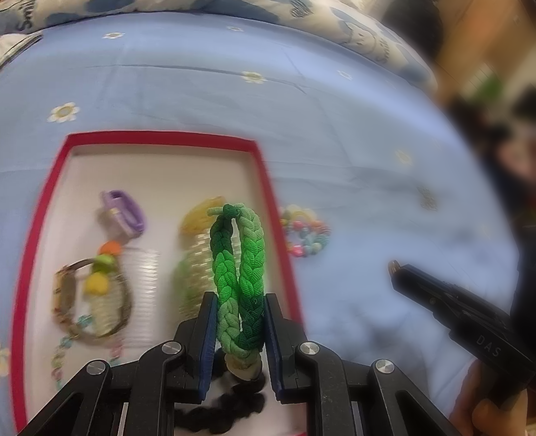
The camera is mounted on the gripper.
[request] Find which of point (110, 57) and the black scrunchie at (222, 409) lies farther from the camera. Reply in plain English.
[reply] Seen from the camera, of point (110, 57) and the black scrunchie at (222, 409) the further one is point (110, 57).
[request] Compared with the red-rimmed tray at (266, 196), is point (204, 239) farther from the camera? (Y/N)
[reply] N
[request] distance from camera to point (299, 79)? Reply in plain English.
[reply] Point (299, 79) is at a depth of 468 mm.
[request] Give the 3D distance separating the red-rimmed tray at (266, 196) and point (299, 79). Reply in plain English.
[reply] The segment joining the red-rimmed tray at (266, 196) and point (299, 79) has a length of 356 mm.
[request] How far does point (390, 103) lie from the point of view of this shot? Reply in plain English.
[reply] The range from the camera to point (390, 103) is 626 mm.
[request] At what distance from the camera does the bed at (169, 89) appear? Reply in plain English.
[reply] The camera's distance to the bed at (169, 89) comes out to 319 mm.
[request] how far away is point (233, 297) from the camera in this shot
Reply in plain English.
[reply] Looking through the camera, point (233, 297) is about 112 mm away.
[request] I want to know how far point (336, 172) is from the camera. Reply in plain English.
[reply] From the viewpoint of this photo, point (336, 172) is 339 mm away.
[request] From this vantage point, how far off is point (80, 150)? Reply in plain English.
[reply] The camera sees point (80, 150) at a depth of 212 mm.
